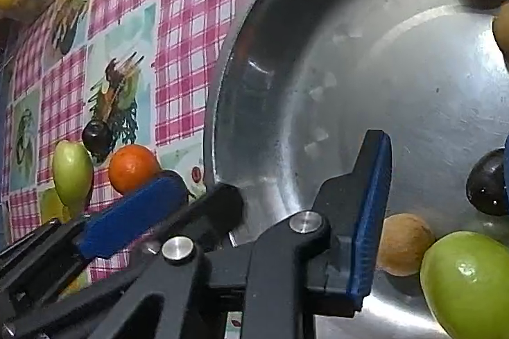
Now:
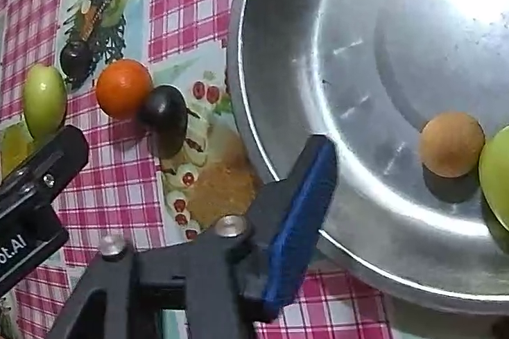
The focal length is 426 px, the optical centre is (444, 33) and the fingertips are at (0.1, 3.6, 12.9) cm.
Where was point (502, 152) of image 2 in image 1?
[439, 265]
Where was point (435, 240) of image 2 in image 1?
[388, 334]
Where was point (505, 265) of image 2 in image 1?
out of view
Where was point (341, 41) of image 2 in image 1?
[311, 137]
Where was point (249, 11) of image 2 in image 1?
[222, 111]
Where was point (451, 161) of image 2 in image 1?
[398, 262]
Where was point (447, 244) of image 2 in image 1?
out of view
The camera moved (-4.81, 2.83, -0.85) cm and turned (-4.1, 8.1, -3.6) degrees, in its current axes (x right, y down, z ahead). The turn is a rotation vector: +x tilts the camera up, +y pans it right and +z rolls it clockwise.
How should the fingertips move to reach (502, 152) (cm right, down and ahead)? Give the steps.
In image 1: (439, 265)
Lens distortion: significant, but it mostly cancels in the depth
Corrected for the turn = (439, 265) rotated by (4.1, -8.1, 3.6) degrees = (366, 227)
Parallax in x = 366 - 502 = -136 px
Pixels from centre = 366 - 444 = -78 px
Depth = (focal length · move right - pixels from centre · move ahead) / parallax = (426 · (-4.81) - (-78) · (-0.85)) / (-136) = (-2049.06 - 66.3) / (-136) = -2115.36 / (-136) = 15.6 cm
Right of the camera ≈ 2.2 cm
Down from the camera ≈ 4.5 cm
From the fingertips = (right, down, depth) - fingertips = (2.2, 4.5, 15.6) - (0.1, 3.6, 12.9) = (2.1, 0.9, 2.7) cm
Between the fingers? no
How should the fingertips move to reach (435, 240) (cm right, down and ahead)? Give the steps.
In image 1: (388, 334)
Lens distortion: too large to triangulate
Depth ≈ 16.2 cm
Right of the camera ≈ -0.4 cm
Down from the camera ≈ 8.6 cm
From the fingertips = (right, down, depth) - fingertips = (-0.4, 8.6, 16.2) - (0.1, 3.6, 12.9) = (-0.5, 5.0, 3.3) cm
Between the fingers? no
